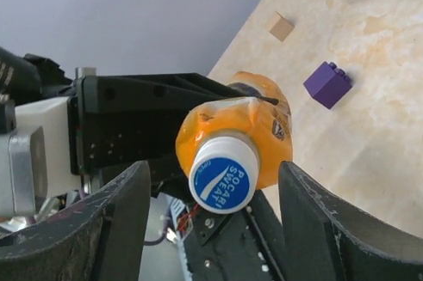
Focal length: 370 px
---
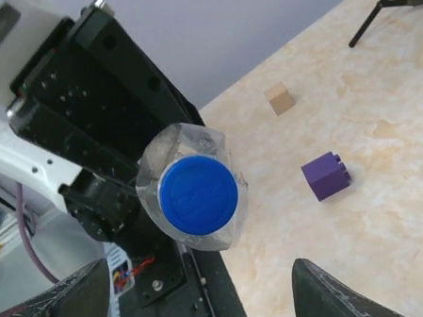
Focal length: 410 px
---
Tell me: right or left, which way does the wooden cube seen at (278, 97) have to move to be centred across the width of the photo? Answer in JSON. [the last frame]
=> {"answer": "left"}
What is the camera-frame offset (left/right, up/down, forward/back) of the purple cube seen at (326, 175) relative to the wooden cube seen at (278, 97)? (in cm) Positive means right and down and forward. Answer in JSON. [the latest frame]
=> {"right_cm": 2.7, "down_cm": 12.6, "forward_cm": -15.0}
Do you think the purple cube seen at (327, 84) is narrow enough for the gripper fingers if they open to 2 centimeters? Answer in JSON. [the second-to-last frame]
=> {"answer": false}
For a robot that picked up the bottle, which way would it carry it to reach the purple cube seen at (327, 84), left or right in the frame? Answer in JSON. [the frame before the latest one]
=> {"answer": "right"}
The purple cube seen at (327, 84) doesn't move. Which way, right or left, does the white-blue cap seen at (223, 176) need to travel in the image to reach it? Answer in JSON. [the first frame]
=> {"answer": "right"}
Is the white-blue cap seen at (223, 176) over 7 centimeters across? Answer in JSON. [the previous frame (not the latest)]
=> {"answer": false}
